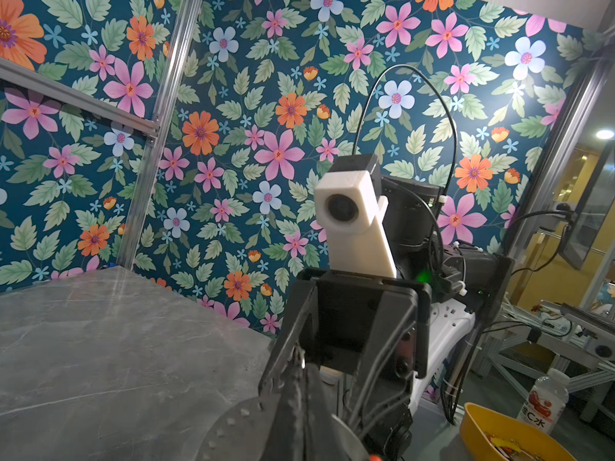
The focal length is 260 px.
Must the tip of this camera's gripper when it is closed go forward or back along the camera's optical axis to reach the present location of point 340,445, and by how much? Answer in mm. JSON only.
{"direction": "back", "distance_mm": 32}

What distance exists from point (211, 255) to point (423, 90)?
0.719 meters

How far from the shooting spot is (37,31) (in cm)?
45.3

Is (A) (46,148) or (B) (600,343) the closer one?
(A) (46,148)

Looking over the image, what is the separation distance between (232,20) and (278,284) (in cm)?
70.6

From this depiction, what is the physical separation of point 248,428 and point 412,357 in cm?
11.2

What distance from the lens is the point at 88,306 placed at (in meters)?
0.561

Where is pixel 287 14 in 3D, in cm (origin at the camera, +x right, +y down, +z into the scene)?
(-5.4, -53.6, 68.8)

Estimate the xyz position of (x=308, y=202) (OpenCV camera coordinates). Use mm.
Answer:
(2, -73, 730)

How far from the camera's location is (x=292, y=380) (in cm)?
8.2

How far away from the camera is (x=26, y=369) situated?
38.8 centimetres

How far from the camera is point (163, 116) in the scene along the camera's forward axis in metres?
0.752

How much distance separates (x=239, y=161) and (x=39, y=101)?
0.410 m

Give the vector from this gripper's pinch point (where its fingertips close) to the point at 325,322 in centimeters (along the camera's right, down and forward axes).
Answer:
(1.5, 1.4, 10.2)

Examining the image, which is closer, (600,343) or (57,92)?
(57,92)

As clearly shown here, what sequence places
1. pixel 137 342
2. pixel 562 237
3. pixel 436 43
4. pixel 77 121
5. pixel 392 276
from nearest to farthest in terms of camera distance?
pixel 392 276
pixel 562 237
pixel 137 342
pixel 77 121
pixel 436 43

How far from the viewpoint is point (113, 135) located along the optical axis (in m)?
0.656

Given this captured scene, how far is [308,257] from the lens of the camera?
74.7 cm

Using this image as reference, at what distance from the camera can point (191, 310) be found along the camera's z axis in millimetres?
692

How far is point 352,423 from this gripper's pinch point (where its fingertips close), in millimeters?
40

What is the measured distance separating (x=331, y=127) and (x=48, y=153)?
633mm

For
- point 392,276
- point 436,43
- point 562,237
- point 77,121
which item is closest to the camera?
point 392,276

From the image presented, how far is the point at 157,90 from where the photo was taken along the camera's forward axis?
733 millimetres

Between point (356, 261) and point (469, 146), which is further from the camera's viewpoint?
point (469, 146)

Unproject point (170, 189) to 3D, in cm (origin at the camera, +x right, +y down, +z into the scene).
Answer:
(-42.4, -11.8, 79.2)

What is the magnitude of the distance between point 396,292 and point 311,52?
0.709m

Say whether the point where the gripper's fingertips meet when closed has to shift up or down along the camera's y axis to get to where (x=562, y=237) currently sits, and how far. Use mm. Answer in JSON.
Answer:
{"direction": "up", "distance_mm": 40}
